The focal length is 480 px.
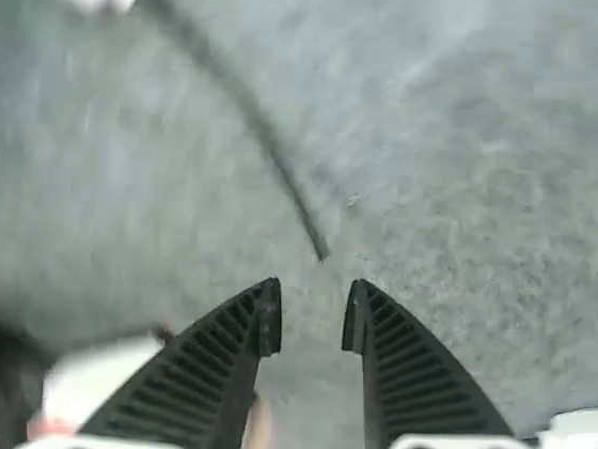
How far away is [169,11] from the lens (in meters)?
0.190

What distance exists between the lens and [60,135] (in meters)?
0.208

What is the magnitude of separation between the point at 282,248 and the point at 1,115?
0.425 feet

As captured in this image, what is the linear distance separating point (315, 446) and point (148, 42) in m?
0.224

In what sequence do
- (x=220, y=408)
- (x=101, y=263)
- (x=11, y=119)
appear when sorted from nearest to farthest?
(x=220, y=408) < (x=11, y=119) < (x=101, y=263)

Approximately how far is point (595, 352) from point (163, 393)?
0.790 feet

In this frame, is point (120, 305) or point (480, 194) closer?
point (480, 194)

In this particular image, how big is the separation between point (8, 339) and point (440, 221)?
0.220 meters

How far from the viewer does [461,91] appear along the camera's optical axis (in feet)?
0.652

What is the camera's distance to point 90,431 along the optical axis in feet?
0.261

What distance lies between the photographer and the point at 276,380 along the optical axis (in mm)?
256

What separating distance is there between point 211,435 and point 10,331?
0.211m

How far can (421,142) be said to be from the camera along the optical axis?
0.206m

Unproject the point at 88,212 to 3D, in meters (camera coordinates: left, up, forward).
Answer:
(0.094, 0.006, 0.221)

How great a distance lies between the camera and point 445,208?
0.713ft

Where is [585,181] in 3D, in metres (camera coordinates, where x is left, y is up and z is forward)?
(-0.129, 0.019, 0.211)

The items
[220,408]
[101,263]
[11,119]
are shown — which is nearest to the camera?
[220,408]

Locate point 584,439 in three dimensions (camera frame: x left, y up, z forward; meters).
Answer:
(-0.152, -0.115, 0.251)

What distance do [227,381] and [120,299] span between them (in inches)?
6.43

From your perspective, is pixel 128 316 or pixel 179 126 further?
pixel 128 316

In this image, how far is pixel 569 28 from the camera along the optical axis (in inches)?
7.45

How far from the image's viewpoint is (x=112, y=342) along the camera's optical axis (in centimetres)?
24.9

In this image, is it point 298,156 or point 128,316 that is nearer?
point 298,156
